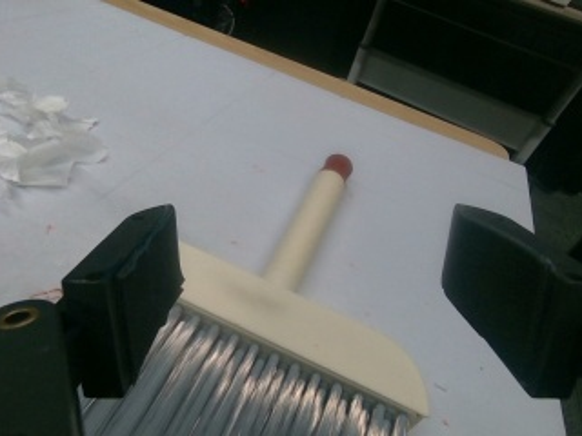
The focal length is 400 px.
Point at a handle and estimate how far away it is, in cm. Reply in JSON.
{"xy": [286, 267], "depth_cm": 22.8}
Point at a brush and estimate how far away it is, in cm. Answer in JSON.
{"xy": [266, 367], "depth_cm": 17.9}
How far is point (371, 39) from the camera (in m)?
1.555
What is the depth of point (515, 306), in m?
0.076
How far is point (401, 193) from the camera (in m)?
0.318
